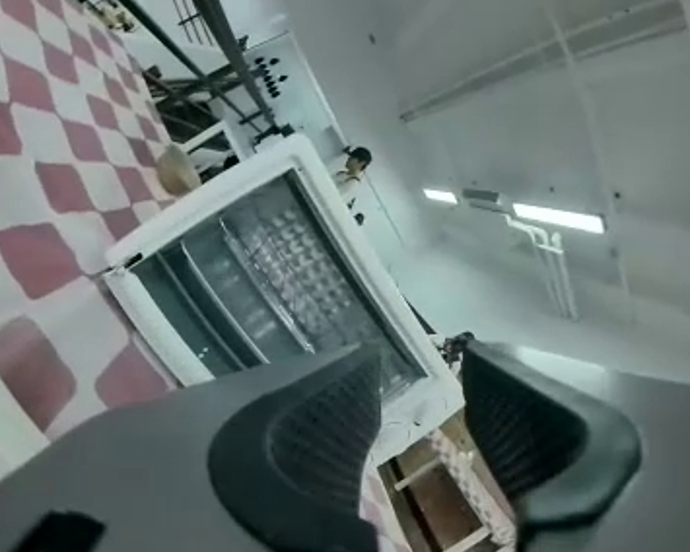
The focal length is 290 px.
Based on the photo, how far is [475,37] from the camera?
8.050 ft

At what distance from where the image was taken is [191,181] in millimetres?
606

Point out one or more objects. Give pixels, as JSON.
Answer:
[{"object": "wire rack", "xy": [265, 275]}]

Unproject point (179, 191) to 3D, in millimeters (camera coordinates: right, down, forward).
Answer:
(-344, -156, 576)

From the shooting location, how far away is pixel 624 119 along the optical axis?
146.3cm

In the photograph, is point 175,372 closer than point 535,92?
Yes

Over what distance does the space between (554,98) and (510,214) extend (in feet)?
4.754

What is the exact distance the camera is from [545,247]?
8.695ft

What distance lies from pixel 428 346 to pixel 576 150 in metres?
3.122

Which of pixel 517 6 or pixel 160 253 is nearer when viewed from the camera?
pixel 160 253

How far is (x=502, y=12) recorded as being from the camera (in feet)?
6.218

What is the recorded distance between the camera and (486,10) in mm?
2043

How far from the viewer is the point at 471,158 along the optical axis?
13.559 feet

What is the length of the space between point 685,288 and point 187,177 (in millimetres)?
3733

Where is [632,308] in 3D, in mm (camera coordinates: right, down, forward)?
(3177, 567, 2379)

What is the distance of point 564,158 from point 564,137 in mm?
269

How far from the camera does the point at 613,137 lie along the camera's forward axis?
1.666 m

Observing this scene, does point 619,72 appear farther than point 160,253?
Yes
